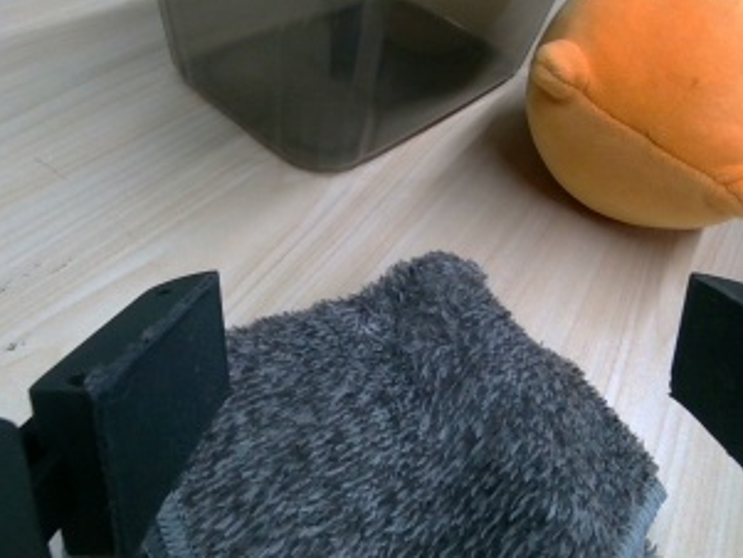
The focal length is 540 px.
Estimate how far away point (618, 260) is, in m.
0.26
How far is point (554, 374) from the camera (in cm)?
15.7
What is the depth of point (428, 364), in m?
0.16
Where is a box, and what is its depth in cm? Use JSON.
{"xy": [356, 50], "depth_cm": 19.8}
